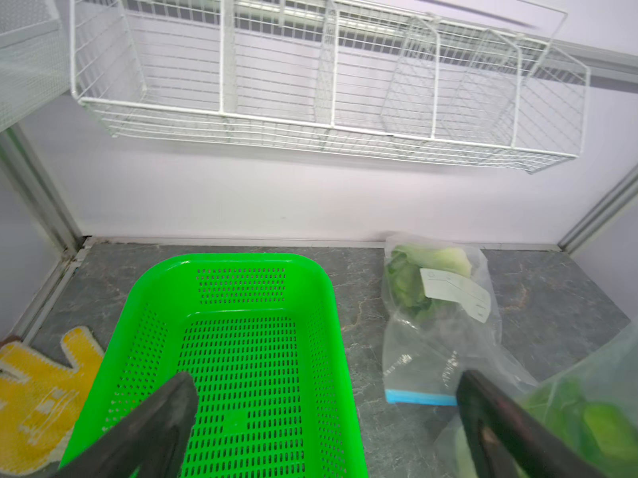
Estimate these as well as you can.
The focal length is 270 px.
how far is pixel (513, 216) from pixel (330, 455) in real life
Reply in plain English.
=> That's roughly 66.4 centimeters.
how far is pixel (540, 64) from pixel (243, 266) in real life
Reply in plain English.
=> That's roughly 53.3 centimeters.
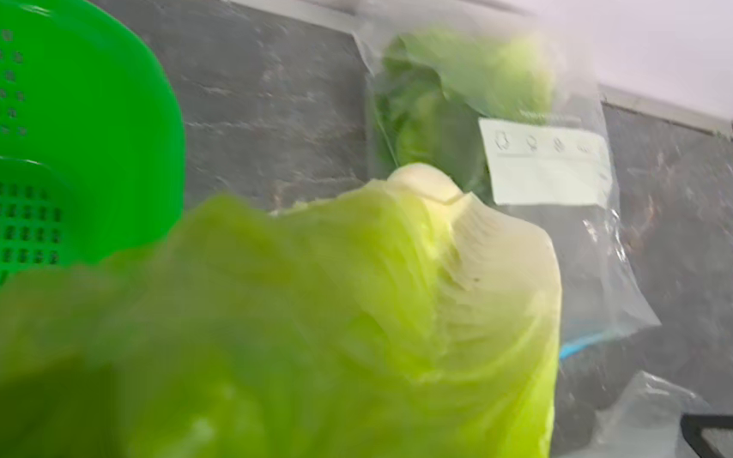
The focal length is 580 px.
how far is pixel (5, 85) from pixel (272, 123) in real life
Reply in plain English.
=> That's roughly 16.0 centimeters.
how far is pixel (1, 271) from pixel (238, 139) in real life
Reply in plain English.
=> That's roughly 15.3 centimeters.
